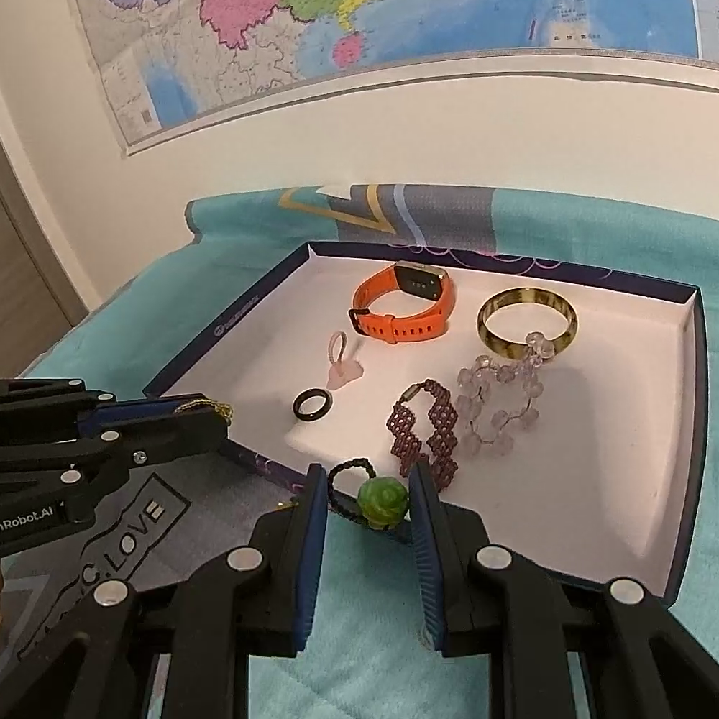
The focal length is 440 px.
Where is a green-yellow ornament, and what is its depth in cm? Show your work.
Location: (384, 501)
Edges: (382, 477), (382, 529)
Apparent span = 529 - 477 = 52 px
Real span ≈ 1.5 cm
Distance = focal length × real span / apparent span = 440 × 1.5 / 52 = 12.7 cm
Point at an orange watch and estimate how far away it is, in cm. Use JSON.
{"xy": [432, 284], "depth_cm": 28.8}
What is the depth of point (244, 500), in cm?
21.7
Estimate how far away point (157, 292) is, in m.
0.45
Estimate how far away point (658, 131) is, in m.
0.22
